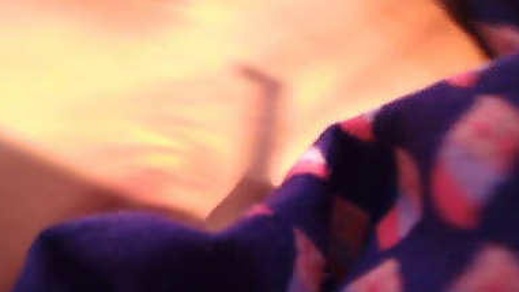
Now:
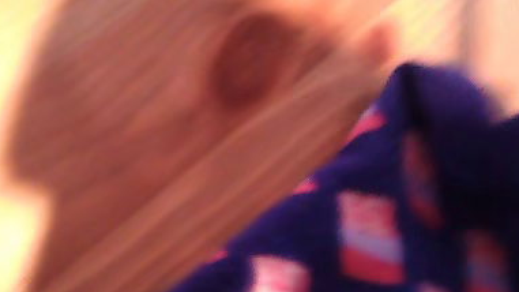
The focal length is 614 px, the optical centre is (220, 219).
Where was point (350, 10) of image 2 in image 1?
[220, 159]
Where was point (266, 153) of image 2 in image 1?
out of view
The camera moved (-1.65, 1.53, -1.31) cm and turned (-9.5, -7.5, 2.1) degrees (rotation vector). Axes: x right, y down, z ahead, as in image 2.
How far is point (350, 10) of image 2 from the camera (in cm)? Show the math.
Match in image 1: (220, 159)
Lens distortion: small
With the camera's turn undone = (220, 159) rotated by (9.5, 7.5, -2.1) degrees = (298, 51)
Shift in x = 298 - 350 = -52 px
Pixels from centre = 298 - 220 = 78 px
Depth = (focal length * move right - pixels from centre * move ahead) / shift = (614 * (-1.65) - 78 * (-1.31)) / (-52) = (-1013.1 - (-102.18)) / (-52) = -910.92 / (-52) = 17.5 cm
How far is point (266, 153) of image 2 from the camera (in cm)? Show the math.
Match in image 1: out of view, so can't triangulate
Estimated depth: about 15.9 cm
